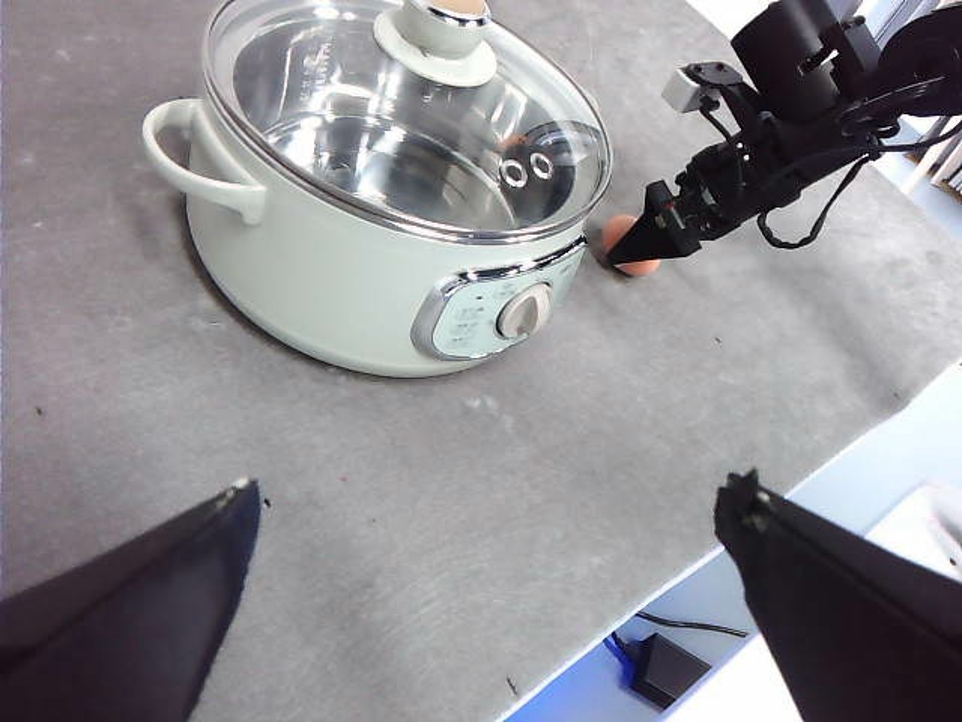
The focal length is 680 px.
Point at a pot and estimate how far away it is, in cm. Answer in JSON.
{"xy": [418, 244], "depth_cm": 33.2}
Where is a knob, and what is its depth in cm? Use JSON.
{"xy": [522, 316], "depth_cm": 39.7}
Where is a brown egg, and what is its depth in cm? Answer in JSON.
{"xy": [620, 224], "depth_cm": 58.2}
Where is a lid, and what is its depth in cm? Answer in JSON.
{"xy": [305, 71], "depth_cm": 43.7}
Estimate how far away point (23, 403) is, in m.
0.35
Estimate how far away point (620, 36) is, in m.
0.89
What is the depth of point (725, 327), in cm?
59.6
